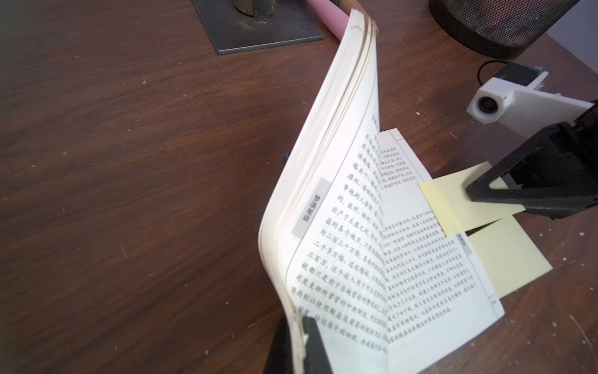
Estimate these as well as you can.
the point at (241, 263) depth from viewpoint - 158mm
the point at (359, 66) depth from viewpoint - 125mm
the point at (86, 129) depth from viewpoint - 179mm
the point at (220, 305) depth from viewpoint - 146mm
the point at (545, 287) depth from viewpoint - 195mm
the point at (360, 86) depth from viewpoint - 125mm
